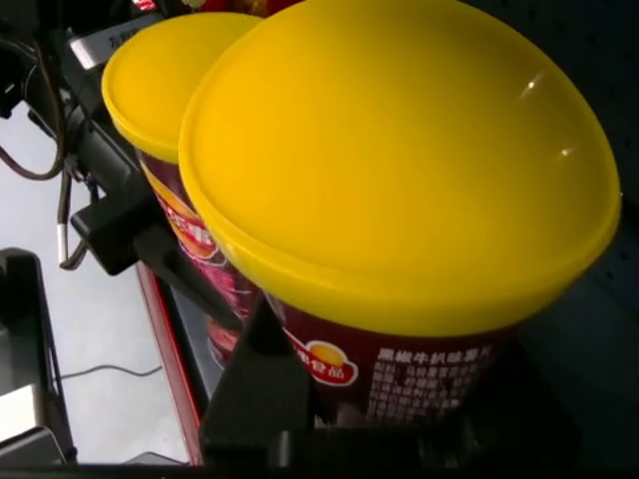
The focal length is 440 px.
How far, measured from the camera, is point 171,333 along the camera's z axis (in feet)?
1.148

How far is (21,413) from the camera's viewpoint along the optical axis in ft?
1.484

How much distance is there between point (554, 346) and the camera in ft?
0.951

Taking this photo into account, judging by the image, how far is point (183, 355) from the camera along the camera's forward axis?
1.120 ft

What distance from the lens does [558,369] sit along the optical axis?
0.930 feet

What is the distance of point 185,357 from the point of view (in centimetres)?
34.0

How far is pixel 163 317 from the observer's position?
1.177ft

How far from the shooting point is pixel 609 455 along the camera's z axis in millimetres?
255
